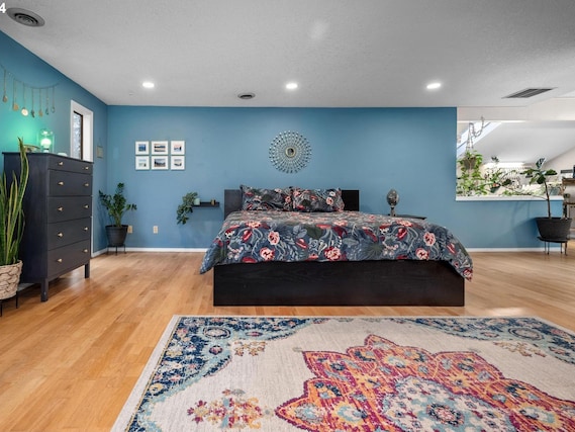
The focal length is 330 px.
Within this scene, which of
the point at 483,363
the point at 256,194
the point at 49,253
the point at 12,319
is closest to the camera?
the point at 483,363

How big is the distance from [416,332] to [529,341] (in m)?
0.64

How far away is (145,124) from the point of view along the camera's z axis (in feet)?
16.7

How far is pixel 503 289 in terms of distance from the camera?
318 centimetres

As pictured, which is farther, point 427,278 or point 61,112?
point 61,112

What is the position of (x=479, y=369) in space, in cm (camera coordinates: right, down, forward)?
(95, 76, 166)

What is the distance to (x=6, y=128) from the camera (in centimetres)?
287

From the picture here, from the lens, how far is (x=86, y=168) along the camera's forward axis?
10.8 ft

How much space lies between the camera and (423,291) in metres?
2.67

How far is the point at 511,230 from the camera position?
17.9ft

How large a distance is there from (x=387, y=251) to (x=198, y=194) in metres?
3.42

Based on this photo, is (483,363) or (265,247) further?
(265,247)

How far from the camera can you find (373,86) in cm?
425

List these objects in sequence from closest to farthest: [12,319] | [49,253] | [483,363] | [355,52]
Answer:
[483,363] → [12,319] → [49,253] → [355,52]

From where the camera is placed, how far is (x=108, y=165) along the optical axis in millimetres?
5050

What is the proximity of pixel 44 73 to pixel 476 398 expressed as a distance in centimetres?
452

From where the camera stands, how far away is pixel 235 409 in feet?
4.32

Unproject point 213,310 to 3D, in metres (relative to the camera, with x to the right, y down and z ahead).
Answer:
(-0.56, 0.71, 2.51)

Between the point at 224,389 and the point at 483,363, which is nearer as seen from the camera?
the point at 224,389

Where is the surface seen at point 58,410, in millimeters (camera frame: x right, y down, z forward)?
(-915, 772, 1308)

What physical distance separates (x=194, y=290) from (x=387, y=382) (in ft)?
6.56

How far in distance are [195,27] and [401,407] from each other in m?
2.97

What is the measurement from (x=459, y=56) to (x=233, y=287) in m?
3.14
